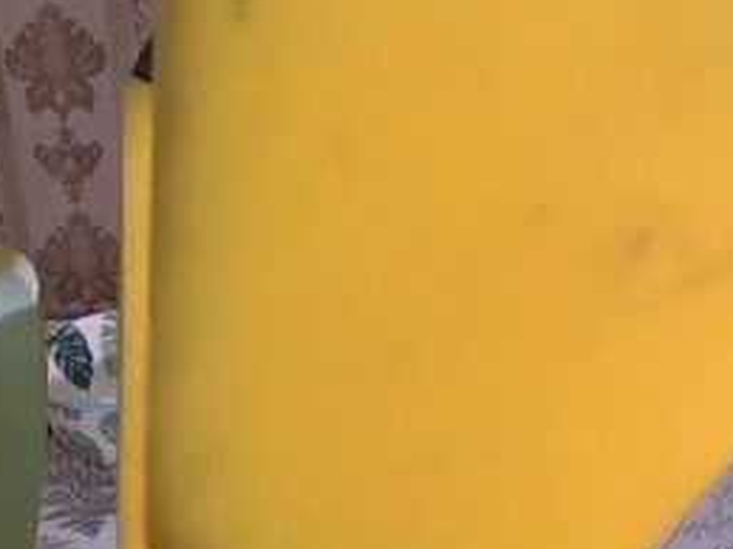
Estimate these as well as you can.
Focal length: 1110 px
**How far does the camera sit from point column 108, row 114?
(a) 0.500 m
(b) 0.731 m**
(b)

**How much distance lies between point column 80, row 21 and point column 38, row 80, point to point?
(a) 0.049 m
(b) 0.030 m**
(a)

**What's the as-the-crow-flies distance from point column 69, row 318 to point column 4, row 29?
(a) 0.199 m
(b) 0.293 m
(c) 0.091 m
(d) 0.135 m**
(a)

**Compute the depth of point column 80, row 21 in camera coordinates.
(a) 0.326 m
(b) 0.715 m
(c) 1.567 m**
(b)

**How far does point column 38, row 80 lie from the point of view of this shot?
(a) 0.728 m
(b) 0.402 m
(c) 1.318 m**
(a)

